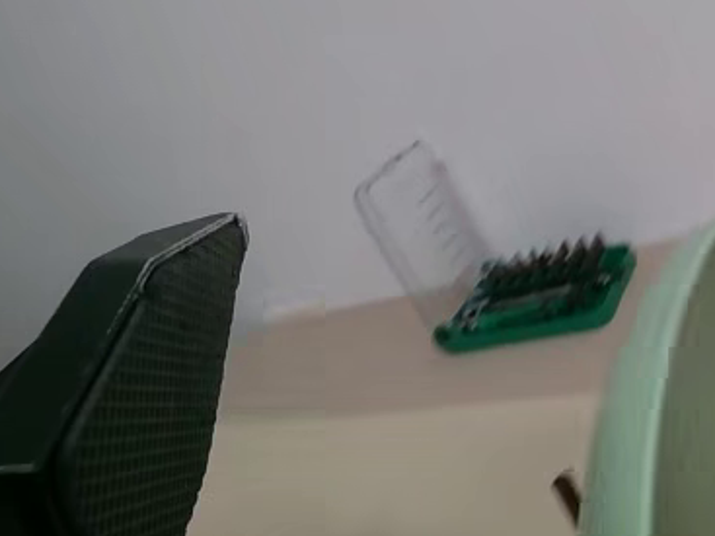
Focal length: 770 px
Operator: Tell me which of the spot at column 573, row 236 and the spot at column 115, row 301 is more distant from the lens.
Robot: The spot at column 573, row 236 is the more distant one.
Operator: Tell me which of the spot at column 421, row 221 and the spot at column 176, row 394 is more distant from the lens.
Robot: The spot at column 421, row 221 is the more distant one.
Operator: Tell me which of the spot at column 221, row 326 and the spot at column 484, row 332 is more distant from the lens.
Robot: The spot at column 484, row 332 is the more distant one.
